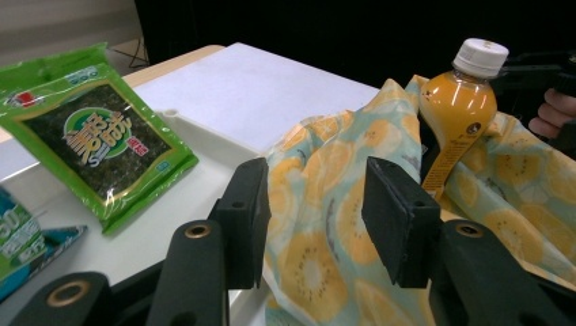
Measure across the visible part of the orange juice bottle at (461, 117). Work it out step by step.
Real span: about 5.7 cm
Edges: (421, 90), (483, 132)
Span in the image = sqrt((483 - 421)^2 + (132 - 90)^2) = 75 px
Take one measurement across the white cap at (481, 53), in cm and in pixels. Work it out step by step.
Real span: about 2.8 cm
Edges: (474, 75), (486, 40)
Span in the image = sqrt((486 - 474)^2 + (75 - 40)^2) = 37 px
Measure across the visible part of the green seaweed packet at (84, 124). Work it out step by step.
Real span: about 15.1 cm
Edges: (32, 60), (149, 203)
Span in the image = sqrt((149 - 32)^2 + (203 - 60)^2) = 185 px
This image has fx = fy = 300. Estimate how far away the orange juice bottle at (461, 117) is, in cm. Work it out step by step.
Distance = focal length * real span / span in the image = 300 * 5.7 / 75 = 22.8 cm
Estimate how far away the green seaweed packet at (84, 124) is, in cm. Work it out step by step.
Distance = focal length * real span / span in the image = 300 * 15.1 / 185 = 24.5 cm
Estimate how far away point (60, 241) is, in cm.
20.6
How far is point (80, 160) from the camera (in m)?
0.244
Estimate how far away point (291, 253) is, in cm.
16.7
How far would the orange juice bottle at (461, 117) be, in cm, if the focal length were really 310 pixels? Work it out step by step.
Distance = focal length * real span / span in the image = 310 * 5.7 / 75 = 23.6 cm
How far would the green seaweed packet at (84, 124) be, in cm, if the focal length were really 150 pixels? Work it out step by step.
Distance = focal length * real span / span in the image = 150 * 15.1 / 185 = 12.2 cm
